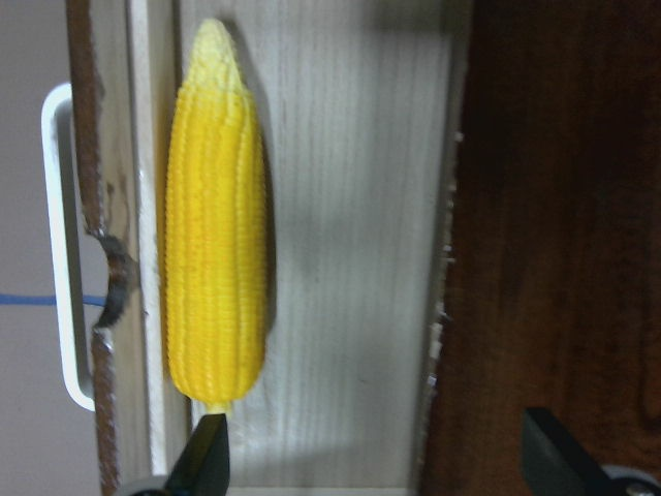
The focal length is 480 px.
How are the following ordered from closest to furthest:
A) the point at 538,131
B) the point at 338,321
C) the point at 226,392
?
the point at 538,131 → the point at 226,392 → the point at 338,321

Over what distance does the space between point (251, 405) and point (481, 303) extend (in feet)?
0.542

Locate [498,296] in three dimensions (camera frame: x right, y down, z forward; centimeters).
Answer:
(6.5, 1.8, 18.8)

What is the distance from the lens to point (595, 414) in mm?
202

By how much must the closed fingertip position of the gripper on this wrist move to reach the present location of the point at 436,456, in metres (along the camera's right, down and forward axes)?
(0.031, 0.029, 0.040)

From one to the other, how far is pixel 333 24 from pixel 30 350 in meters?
0.351

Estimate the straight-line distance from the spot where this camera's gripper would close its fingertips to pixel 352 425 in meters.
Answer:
0.144

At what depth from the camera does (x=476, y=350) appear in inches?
7.55

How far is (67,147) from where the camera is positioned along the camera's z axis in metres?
0.226

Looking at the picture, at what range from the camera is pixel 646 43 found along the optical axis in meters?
0.172

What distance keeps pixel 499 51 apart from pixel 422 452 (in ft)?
0.520

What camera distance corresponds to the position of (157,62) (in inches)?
8.47

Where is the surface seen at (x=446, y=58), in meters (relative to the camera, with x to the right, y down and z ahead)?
(0.059, -0.100, 0.251)

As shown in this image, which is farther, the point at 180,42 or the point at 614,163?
the point at 180,42

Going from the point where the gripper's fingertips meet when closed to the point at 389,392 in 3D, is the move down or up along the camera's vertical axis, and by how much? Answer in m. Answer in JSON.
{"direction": "down", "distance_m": 0.030}

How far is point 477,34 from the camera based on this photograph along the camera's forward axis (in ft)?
0.550

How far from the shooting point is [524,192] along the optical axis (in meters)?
0.180

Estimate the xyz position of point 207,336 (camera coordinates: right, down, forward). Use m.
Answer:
(-0.059, 0.040, 0.224)

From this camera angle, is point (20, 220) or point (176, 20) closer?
point (176, 20)

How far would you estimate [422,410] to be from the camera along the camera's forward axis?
0.652 feet

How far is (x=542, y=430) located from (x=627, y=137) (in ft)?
0.382

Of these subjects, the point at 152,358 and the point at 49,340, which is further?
the point at 49,340

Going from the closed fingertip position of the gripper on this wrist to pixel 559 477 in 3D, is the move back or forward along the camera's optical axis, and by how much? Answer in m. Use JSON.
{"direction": "back", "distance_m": 0.041}

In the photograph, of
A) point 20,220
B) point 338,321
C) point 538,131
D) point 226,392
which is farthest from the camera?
point 20,220

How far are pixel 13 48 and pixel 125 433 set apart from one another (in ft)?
0.981

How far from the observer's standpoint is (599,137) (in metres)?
0.178

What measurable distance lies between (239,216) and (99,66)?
81mm
